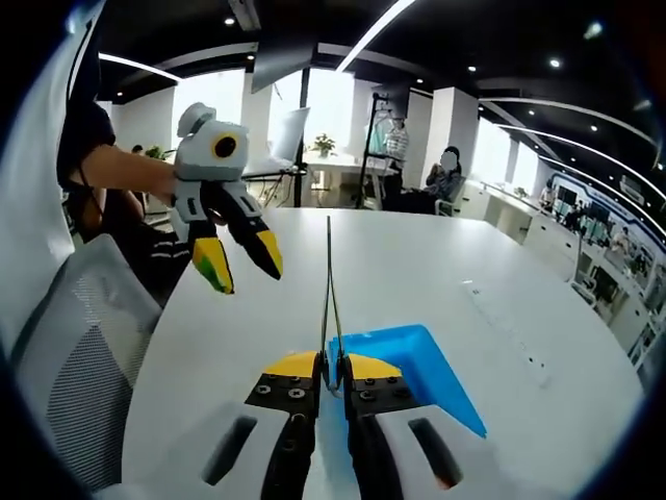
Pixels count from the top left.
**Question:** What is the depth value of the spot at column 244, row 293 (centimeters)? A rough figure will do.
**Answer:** 34 centimeters

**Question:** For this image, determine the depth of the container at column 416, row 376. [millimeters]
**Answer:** 229 millimeters

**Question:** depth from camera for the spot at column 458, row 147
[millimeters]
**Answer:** 3261 millimeters

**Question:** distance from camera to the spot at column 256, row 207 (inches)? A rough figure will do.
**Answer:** 9 inches

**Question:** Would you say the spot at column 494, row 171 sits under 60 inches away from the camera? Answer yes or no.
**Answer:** no

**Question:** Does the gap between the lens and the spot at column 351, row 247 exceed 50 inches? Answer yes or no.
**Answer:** no

